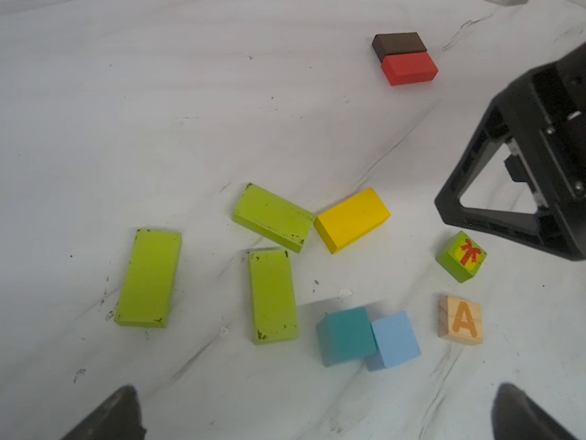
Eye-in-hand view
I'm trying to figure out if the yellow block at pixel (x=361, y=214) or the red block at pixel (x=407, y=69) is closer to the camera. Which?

the yellow block

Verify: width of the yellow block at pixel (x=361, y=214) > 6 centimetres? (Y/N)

N

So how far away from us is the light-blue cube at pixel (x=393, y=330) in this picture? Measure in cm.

25.3 centimetres

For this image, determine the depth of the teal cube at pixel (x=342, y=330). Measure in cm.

24.4 centimetres

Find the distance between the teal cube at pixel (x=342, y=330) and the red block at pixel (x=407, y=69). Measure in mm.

288 millimetres

